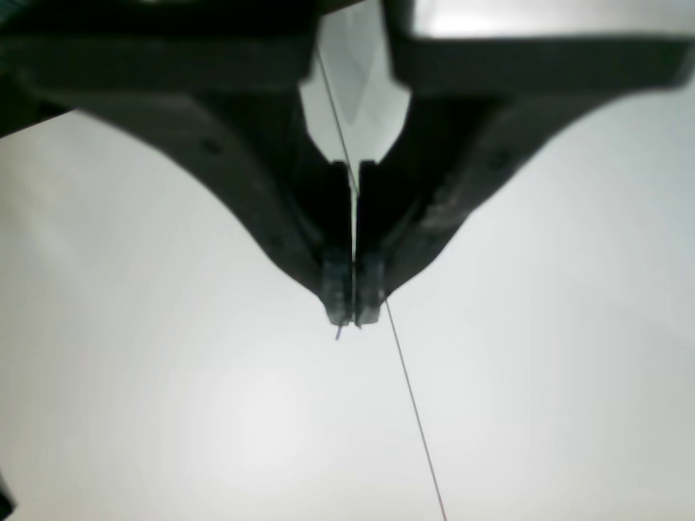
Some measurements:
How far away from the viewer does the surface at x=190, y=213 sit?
24.1 centimetres
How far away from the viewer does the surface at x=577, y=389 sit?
23.1 centimetres
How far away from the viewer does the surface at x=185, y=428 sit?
27.1 centimetres
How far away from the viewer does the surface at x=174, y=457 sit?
27.7 centimetres
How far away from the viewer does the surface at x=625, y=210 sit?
21.2 centimetres
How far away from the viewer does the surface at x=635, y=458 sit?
23.3 centimetres
